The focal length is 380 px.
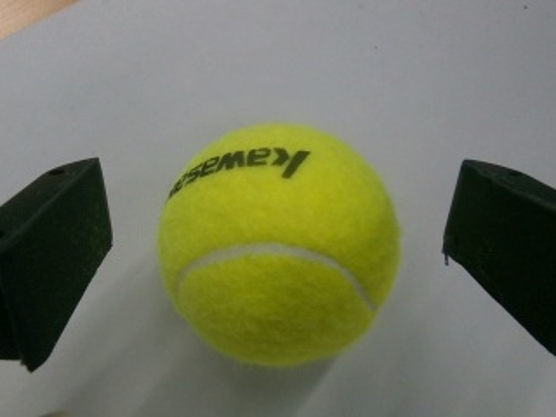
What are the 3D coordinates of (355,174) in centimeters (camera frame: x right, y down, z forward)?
(1.8, -0.8, 8.9)

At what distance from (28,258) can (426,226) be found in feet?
0.46

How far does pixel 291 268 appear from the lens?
0.08 metres

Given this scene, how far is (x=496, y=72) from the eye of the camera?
0.674 ft

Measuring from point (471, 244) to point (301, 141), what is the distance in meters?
0.05

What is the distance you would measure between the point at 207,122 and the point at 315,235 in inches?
3.80

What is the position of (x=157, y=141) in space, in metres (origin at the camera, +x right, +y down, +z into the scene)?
(-0.049, -0.027, 0.149)

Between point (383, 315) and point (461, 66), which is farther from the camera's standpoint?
point (461, 66)

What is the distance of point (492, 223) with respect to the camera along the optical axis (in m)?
0.09

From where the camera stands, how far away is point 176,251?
8.7 centimetres

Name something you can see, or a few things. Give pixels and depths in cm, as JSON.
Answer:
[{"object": "yellow tennis ball", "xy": [280, 244], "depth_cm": 7.8}]

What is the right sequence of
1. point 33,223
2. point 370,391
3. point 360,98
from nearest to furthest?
point 33,223, point 370,391, point 360,98

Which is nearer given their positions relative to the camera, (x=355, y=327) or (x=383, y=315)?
(x=355, y=327)

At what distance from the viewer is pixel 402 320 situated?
0.462ft

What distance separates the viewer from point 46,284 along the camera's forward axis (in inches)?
2.69

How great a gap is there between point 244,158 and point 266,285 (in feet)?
0.09

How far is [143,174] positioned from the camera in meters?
0.14

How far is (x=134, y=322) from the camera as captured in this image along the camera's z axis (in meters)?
0.12
